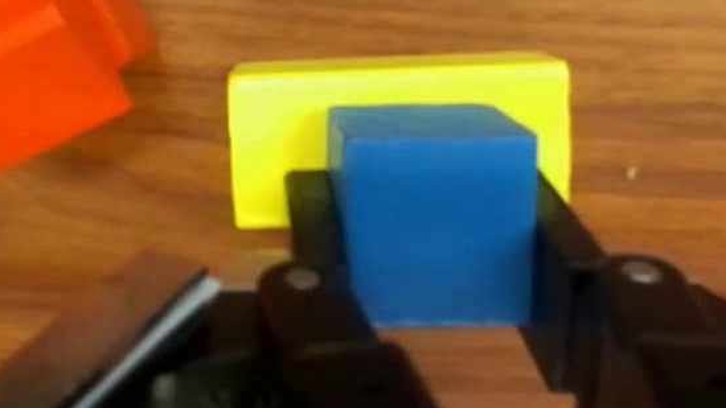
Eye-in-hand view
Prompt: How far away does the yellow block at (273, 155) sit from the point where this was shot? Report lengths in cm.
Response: approx. 17.3 centimetres

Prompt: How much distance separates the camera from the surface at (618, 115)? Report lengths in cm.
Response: approx. 20.2 centimetres

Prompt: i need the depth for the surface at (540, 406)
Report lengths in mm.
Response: approx. 217 millimetres

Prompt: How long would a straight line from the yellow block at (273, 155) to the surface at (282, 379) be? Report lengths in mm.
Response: approx. 72 millimetres

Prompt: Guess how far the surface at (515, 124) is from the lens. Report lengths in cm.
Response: approx. 15.7 centimetres

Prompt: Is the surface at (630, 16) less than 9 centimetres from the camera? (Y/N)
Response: N

